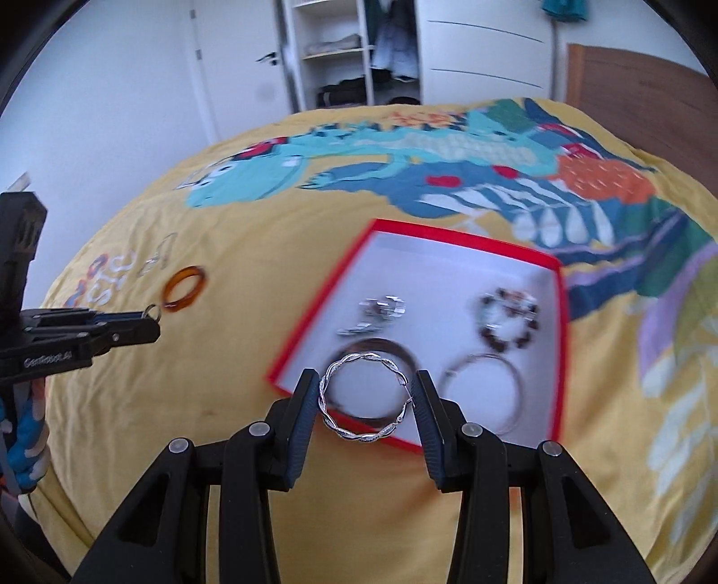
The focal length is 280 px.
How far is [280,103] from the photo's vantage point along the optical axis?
153.6cm

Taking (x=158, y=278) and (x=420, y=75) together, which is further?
(x=420, y=75)

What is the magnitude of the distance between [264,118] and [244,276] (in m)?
2.04

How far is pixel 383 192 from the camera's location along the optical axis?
1.306 feet

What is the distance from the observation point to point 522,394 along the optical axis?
0.19 m

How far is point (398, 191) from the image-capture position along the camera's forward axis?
1.306 feet

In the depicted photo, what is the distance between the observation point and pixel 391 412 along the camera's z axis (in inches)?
7.67

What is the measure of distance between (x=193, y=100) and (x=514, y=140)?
2502mm

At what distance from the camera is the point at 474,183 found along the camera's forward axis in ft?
1.33

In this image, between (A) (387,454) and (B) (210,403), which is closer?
(A) (387,454)

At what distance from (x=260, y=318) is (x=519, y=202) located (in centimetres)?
39.7

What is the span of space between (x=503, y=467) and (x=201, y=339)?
287 millimetres

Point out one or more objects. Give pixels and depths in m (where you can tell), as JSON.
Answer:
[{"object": "beaded bracelet", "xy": [507, 324]}, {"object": "silver clip", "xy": [377, 314], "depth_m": 0.254}, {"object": "twisted silver bracelet", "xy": [366, 397]}, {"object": "box", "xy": [313, 314], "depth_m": 0.225}, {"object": "open wardrobe", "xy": [350, 54]}]

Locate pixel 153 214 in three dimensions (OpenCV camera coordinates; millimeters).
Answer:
(-533, -232, 517)

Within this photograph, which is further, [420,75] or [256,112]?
[256,112]

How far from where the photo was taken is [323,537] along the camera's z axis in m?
0.13

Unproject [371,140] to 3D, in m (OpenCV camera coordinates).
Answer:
(0.015, -0.421, 0.612)

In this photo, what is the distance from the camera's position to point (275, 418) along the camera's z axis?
0.278 ft
